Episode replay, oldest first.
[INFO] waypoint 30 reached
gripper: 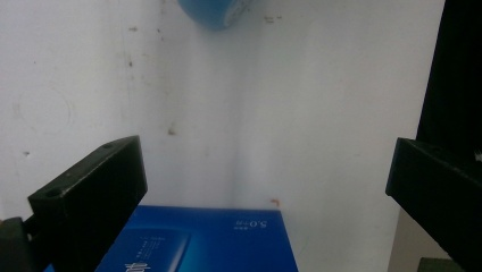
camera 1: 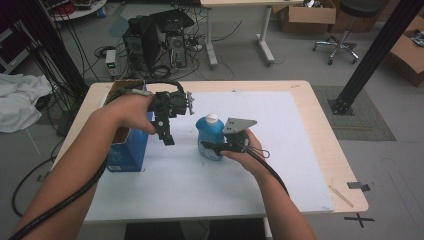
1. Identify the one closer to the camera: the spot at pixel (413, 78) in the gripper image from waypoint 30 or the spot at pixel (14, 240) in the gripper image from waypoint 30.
The spot at pixel (14, 240) in the gripper image from waypoint 30.
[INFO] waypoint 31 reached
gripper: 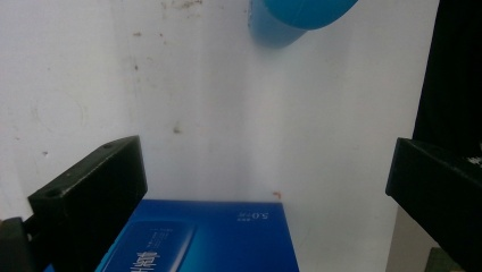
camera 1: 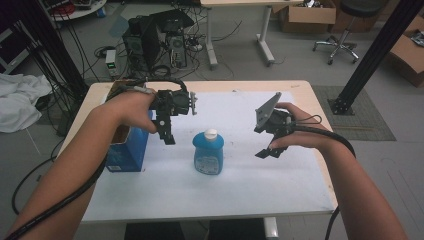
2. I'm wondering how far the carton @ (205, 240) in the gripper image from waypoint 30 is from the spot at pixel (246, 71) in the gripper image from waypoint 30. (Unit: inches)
6.4 inches.
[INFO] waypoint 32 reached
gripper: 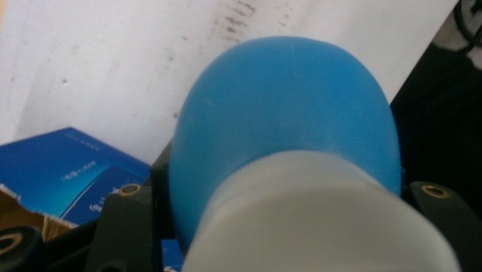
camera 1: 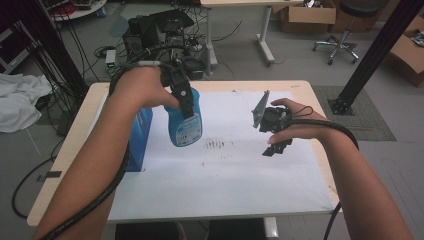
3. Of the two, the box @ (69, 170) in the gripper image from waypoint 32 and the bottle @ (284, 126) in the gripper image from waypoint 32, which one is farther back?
The box.
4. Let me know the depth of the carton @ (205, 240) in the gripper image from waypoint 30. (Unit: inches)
8.7 inches.
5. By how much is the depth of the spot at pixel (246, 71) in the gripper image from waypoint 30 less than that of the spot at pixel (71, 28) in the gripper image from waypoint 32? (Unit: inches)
3.0 inches.
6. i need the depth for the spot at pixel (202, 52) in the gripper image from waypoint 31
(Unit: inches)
9.6 inches.
